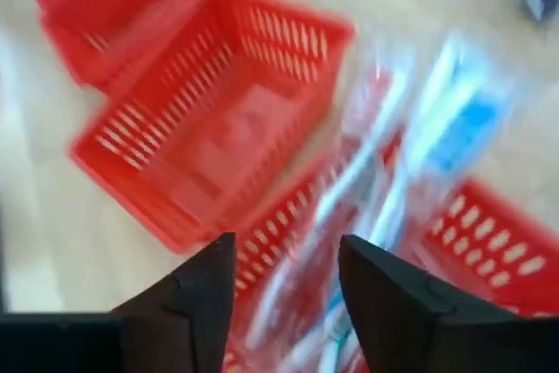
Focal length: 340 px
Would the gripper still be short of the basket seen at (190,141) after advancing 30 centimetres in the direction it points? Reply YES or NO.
NO
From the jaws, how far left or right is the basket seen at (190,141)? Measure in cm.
left by 5.8 centimetres
